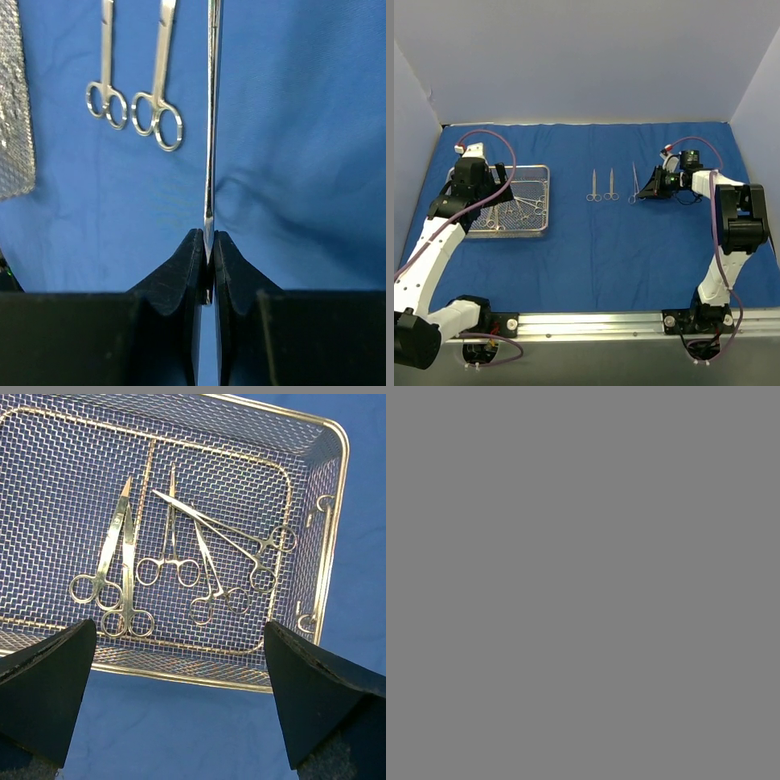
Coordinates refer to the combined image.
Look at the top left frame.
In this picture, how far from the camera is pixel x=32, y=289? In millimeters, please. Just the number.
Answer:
568
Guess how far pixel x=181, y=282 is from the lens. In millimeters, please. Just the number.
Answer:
86
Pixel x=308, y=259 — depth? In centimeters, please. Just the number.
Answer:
15.4
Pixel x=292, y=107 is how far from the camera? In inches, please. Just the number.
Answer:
5.6
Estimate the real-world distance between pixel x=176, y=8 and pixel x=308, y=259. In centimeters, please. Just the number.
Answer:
14.5
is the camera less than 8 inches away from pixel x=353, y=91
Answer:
Yes.
